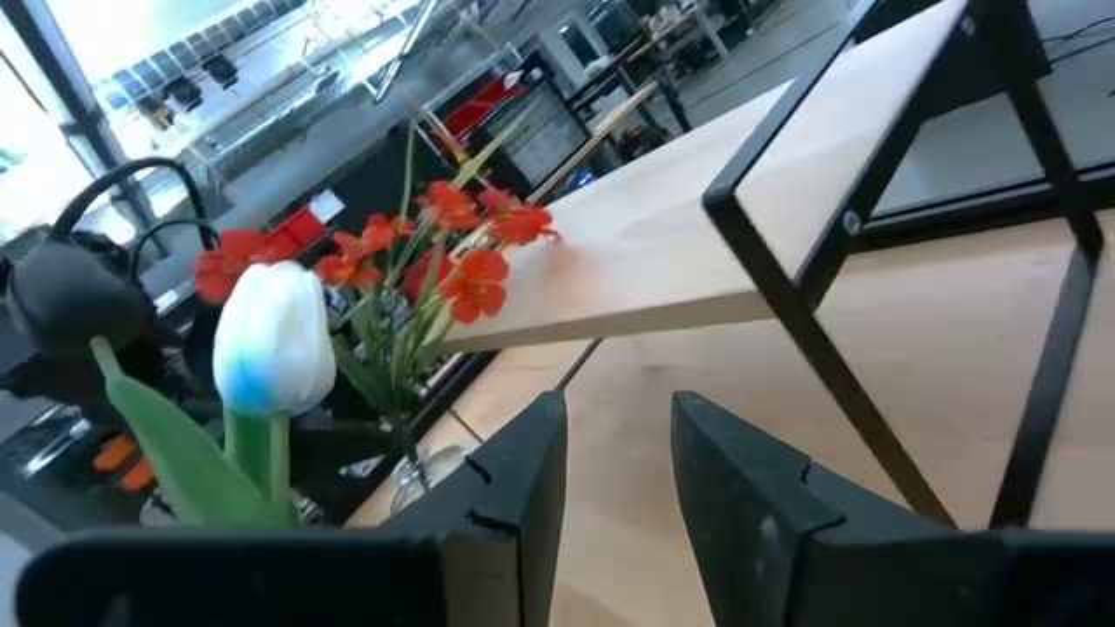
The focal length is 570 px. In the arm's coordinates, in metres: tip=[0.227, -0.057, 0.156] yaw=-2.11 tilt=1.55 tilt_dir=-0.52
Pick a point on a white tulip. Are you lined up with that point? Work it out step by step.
White tulip: at (272, 349)
Where the gripper would land if lowered straight down: below the picture
Gap right in the picture ~ -0.077 m
Gap up in the picture ~ 0.049 m
Picture right, in the arm's axes = (cos(yaw), sin(yaw)) = (cos(-2.11), sin(-2.11)) = (-0.513, -0.858)
Picture up, in the arm's axes = (-sin(yaw), cos(yaw)) = (0.858, -0.513)
Move = gap right * picture right + gap up * picture up = -0.077 * (-0.513, -0.858) + 0.049 * (0.858, -0.513) = (0.082, 0.041) m
Goal = tip + move = (0.227, -0.057) + (0.082, 0.041) = (0.309, -0.016) m
Distance to move = sqrt(0.082**2 + 0.041**2) = 0.092 m
Lined up (within 0.02 m)? 0.092 >= 0.02, so no
